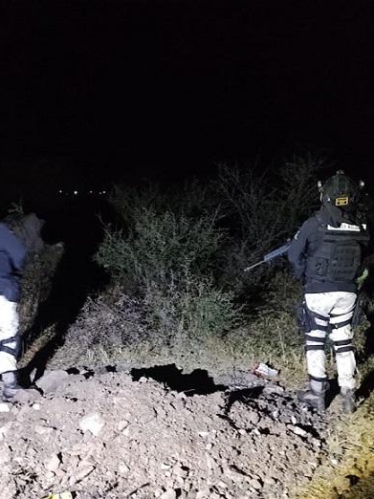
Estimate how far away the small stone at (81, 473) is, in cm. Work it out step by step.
Edge pixels: (70, 483), (93, 466)
Real size ~ 19.6 cm
Apparent size = sqrt((93 - 70)**2 + (483 - 466)**2) = 29 px
Focal length ~ 540 px
Distance = focal length * real size / apparent size = 540 * 19.6 / 29 = 365.0 cm
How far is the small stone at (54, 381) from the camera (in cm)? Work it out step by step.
Edge pixels: (39, 389), (66, 371)
Real size ~ 31.7 cm
Apparent size = sqrt((66 - 39)**2 + (389 - 371)**2) = 32 px
Distance = focal length * real size / apparent size = 540 * 31.7 / 32 = 534.9 cm
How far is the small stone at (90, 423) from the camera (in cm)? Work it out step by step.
Edge pixels: (79, 423), (105, 423)
Real size ~ 19.9 cm
Apparent size = 105 - 79 = 26 px
Distance = focal length * real size / apparent size = 540 * 19.9 / 26 = 413.3 cm
